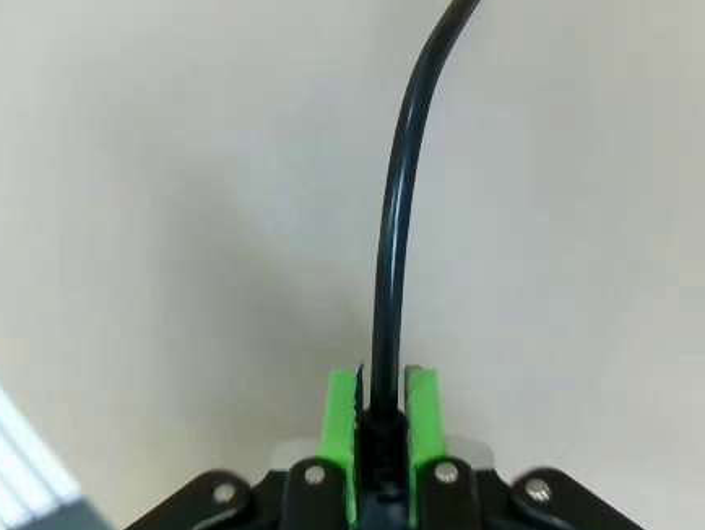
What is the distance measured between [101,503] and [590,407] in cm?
21.2

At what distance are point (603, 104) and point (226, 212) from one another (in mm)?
162

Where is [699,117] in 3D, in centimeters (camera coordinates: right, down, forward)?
(16.0, -6.7, 23.4)

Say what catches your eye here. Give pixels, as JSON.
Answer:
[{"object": "cord", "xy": [408, 169]}]

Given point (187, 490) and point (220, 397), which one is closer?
point (187, 490)

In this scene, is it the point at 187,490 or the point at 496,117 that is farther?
the point at 496,117

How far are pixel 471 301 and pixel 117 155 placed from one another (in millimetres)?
150

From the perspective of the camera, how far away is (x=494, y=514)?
0.097 metres

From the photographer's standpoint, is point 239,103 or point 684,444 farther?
point 684,444

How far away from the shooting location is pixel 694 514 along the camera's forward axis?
243mm

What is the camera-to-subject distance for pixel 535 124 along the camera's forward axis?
0.746ft

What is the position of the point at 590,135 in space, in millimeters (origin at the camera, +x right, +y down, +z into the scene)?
(100, -54, 229)

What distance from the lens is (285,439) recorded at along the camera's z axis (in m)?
0.224

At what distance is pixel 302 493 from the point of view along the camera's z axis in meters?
0.098

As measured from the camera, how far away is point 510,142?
227 millimetres

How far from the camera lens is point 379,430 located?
131 mm

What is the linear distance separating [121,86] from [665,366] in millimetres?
261

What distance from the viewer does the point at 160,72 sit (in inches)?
8.45
